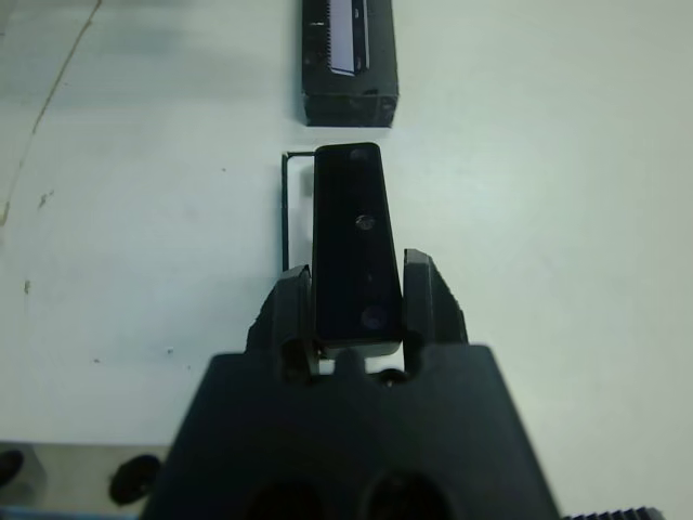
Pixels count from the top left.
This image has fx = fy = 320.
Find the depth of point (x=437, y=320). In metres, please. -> Looks like 0.082 m.
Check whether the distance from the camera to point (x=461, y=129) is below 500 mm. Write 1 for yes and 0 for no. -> 1
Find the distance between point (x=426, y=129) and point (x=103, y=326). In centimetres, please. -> About 21.6 cm apart.
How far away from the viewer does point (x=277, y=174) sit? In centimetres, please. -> I'd say 19.0 cm.
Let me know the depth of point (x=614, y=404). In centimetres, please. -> Its depth is about 17.2 cm.
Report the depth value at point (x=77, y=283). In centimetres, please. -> Somewhere near 17.0 cm.
